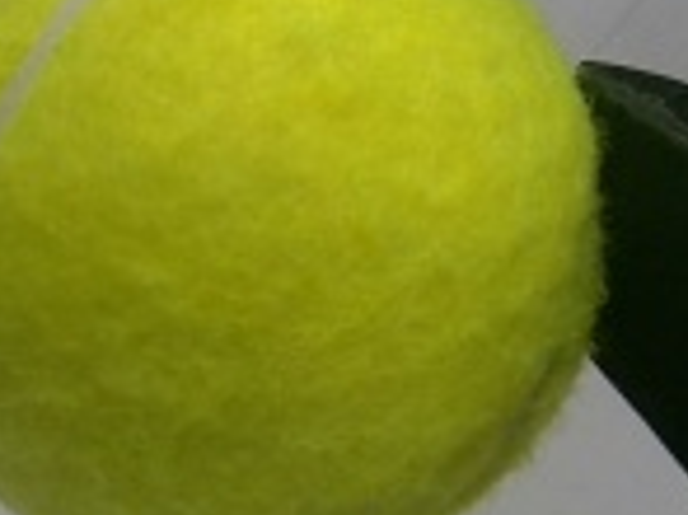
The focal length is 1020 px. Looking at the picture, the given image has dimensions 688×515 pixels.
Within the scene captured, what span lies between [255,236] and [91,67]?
19 mm

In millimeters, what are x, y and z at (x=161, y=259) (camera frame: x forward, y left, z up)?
(78, 14, 0)

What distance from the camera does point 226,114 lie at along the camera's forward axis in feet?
0.256

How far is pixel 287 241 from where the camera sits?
0.079 metres

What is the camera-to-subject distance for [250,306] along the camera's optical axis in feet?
0.262

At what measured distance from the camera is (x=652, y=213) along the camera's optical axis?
0.101m

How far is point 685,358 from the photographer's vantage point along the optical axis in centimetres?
9.9

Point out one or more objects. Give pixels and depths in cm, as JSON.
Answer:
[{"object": "ball", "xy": [241, 222], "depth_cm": 7.8}]

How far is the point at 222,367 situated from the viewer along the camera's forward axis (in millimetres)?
81

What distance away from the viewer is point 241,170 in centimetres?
7.8

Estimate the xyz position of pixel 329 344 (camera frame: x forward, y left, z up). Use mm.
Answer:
(82, 1, -7)

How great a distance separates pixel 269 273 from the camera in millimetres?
79

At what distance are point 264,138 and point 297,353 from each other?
17 millimetres
